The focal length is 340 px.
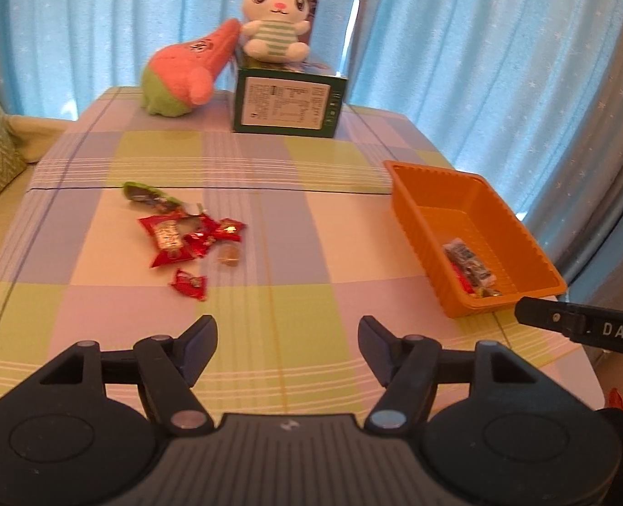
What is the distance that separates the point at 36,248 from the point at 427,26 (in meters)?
0.988

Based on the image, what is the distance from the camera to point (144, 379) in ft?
0.237

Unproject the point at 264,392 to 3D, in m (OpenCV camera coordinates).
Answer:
(-0.040, 0.124, 0.283)

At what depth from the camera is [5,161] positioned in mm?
748

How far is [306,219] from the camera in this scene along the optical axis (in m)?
0.466

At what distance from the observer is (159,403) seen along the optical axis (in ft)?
0.207

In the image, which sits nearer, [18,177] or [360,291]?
[360,291]

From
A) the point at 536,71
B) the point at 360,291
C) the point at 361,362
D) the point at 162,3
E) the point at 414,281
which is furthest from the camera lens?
the point at 536,71

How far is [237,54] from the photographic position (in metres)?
0.587

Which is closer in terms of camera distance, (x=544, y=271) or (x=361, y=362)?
(x=361, y=362)

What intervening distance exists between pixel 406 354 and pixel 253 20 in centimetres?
61.5

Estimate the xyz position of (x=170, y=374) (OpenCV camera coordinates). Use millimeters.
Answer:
(-34, 30, 75)

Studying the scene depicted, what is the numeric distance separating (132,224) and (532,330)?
0.558 meters

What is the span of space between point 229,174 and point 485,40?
805 mm

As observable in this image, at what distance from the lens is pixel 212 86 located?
55.5cm

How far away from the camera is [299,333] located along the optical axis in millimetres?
337

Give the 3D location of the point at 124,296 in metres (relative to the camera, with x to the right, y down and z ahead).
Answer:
(-0.192, 0.047, 0.314)

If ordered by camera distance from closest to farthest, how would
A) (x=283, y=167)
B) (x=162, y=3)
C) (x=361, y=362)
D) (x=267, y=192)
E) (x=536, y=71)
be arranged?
(x=361, y=362) < (x=267, y=192) < (x=283, y=167) < (x=162, y=3) < (x=536, y=71)

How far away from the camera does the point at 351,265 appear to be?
420 mm

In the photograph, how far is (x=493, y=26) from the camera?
0.684 m

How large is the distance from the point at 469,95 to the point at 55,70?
1.381 meters

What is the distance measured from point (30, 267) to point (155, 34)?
2.539ft

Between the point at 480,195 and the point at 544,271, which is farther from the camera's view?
the point at 480,195
